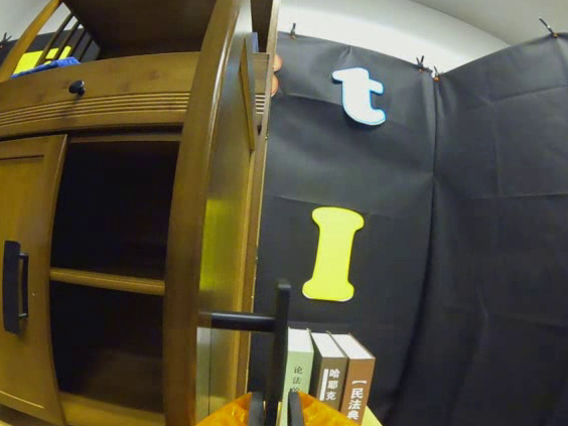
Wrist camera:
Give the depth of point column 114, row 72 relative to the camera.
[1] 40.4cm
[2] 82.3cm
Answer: 1
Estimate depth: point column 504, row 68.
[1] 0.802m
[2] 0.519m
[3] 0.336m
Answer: 1
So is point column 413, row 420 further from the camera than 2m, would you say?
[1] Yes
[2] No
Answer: 2
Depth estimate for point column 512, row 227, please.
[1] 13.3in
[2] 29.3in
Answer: 2
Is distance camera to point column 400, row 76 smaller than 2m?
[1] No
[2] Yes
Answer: 2
